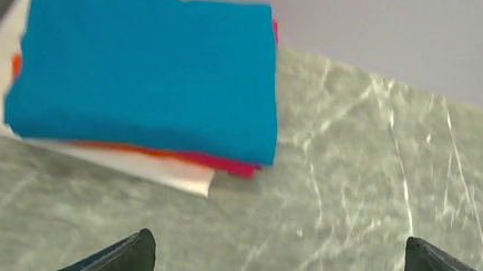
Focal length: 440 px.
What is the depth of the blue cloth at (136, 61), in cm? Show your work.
Real size: about 23.7 cm
Edge pixels: (21, 48), (274, 77)
Size in pixels = sqrt((274 - 21)^2 + (77 - 48)^2) = 255 px
Depth = focal length * real size / size in pixels = 440 * 23.7 / 255 = 40.9 cm
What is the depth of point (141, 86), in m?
0.406
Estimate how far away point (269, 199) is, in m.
0.499
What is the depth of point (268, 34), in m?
0.478
